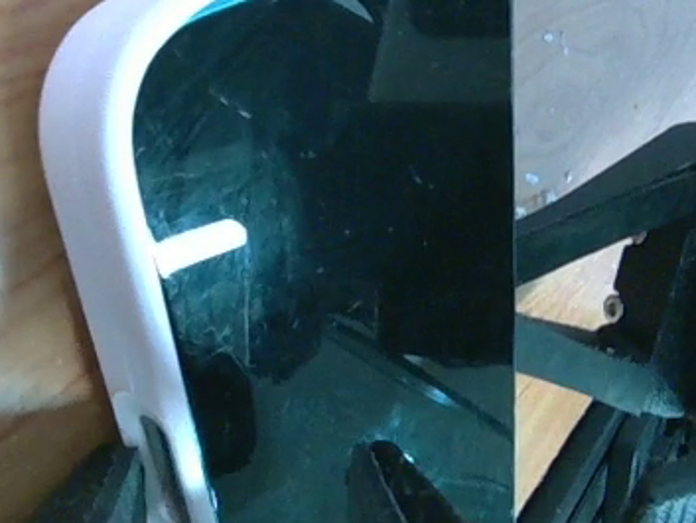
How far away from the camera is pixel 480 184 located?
0.123 meters

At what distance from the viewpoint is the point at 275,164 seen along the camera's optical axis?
8.9cm

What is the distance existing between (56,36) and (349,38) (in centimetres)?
3.7

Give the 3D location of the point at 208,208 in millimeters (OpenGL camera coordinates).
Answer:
(-15, 6, -83)

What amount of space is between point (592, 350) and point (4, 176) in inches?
5.40

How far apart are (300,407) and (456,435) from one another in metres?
0.042

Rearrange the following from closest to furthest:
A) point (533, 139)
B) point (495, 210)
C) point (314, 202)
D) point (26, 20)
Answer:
1. point (26, 20)
2. point (314, 202)
3. point (495, 210)
4. point (533, 139)

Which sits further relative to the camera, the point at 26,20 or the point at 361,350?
the point at 361,350

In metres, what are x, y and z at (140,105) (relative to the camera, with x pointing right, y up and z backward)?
(-0.020, 0.015, -0.072)

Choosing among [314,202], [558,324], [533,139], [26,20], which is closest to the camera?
[26,20]

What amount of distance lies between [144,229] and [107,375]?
0.064 feet

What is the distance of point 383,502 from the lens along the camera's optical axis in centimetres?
7.7

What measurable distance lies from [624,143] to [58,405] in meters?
0.238

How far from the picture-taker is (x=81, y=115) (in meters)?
0.071

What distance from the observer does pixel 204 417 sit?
90 mm

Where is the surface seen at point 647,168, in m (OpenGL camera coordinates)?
(0.062, 0.020, -0.170)

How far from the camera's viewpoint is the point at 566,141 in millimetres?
224

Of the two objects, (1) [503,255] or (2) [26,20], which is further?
(1) [503,255]

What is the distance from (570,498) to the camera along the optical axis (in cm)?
31.0

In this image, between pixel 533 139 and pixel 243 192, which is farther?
pixel 533 139

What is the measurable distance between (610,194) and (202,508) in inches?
4.24

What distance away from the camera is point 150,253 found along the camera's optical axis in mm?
78

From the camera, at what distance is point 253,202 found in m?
0.088
